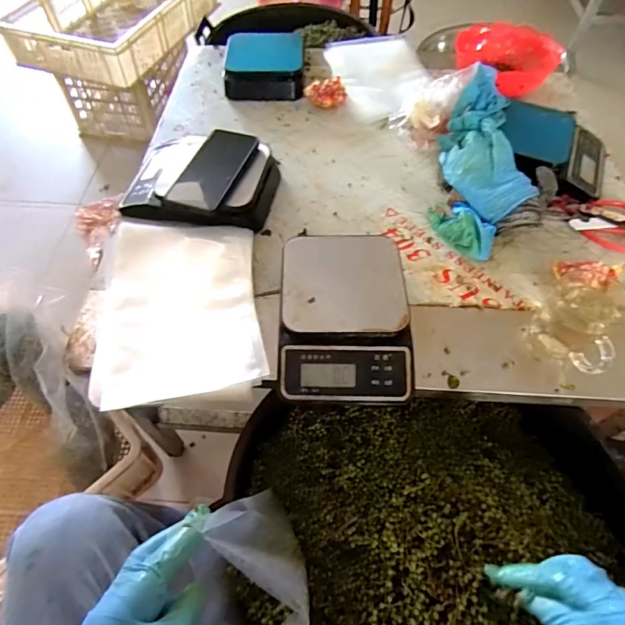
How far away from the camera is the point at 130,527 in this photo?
1.368 ft

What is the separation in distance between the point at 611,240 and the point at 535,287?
0.526 feet

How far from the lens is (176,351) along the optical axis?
48.9 cm

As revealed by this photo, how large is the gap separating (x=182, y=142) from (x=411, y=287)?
42.6 centimetres

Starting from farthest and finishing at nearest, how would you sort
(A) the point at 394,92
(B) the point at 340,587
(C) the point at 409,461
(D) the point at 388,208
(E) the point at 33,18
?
(E) the point at 33,18
(A) the point at 394,92
(D) the point at 388,208
(C) the point at 409,461
(B) the point at 340,587

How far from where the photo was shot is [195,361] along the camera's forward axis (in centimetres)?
48.0

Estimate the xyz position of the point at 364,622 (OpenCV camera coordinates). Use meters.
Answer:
(0.052, 0.314, 0.441)

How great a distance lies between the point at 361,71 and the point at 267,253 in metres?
0.483

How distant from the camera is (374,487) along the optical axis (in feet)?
1.644

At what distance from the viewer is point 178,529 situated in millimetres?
328

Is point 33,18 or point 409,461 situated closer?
point 409,461

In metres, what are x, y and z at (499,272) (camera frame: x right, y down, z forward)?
(0.252, -0.054, 0.593)

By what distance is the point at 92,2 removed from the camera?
1.434 metres

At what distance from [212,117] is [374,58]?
0.347m

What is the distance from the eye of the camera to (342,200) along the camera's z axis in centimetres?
66.8

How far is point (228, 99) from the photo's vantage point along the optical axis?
0.814 meters

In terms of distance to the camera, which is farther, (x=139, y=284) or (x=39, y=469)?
(x=39, y=469)

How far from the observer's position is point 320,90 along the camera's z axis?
76.8 centimetres

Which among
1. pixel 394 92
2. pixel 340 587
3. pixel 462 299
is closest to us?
pixel 340 587

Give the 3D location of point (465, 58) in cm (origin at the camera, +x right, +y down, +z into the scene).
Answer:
(30.2, -50.4, 86.2)

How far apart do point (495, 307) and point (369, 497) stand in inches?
11.24

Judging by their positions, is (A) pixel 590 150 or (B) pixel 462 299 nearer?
(B) pixel 462 299

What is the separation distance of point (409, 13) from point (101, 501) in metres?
1.842
